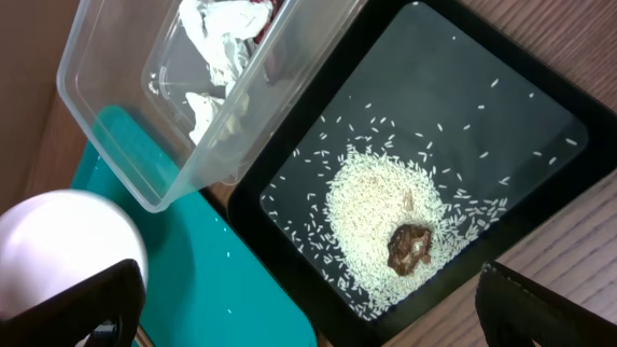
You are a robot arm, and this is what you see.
1. In this image, how far are the gripper's fingertips from the black tray at [597, 127]?
Roughly 23.9 cm.
